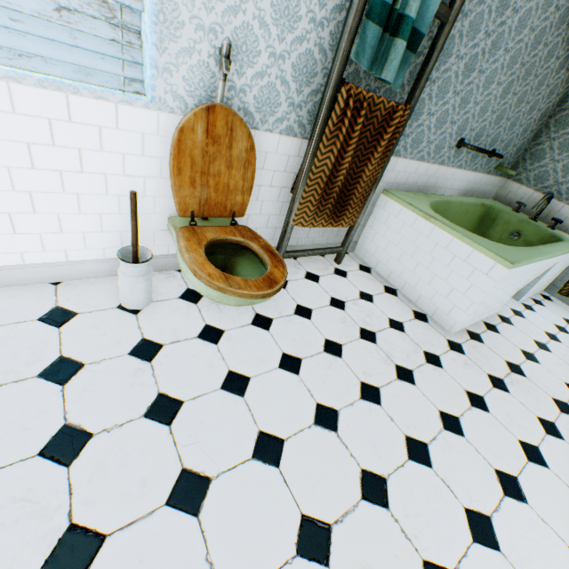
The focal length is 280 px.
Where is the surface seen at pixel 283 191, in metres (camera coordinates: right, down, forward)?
(-0.01, -0.81, 2.49)

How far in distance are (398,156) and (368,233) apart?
2.85 feet

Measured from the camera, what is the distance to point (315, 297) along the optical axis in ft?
8.68

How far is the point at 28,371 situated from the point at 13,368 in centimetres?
7

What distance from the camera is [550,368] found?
2801 millimetres

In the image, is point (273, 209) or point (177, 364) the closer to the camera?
point (177, 364)

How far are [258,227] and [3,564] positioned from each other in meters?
2.30

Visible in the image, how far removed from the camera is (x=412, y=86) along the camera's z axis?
232cm

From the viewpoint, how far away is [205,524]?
1174 mm

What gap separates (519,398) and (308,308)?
1.87m

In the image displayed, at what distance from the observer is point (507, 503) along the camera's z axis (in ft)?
5.25

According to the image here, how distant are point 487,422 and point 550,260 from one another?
2243 mm

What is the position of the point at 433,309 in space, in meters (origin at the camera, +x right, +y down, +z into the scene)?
(1.52, 0.26, 2.91)

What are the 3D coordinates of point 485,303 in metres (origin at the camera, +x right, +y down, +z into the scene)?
(1.95, 0.19, 2.76)

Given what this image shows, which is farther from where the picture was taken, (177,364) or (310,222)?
(310,222)

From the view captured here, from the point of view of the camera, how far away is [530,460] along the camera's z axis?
1.88 m

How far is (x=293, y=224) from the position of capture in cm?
248

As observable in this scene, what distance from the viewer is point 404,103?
2389 millimetres

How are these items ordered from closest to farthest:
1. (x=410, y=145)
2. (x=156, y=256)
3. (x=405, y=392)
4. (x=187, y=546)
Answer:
(x=187, y=546)
(x=405, y=392)
(x=156, y=256)
(x=410, y=145)

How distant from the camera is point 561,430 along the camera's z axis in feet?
7.11

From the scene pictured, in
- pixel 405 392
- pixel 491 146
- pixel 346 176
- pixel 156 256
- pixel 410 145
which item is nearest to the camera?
pixel 405 392

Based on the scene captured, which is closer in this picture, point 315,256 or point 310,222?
point 310,222

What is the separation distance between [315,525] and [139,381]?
112 cm
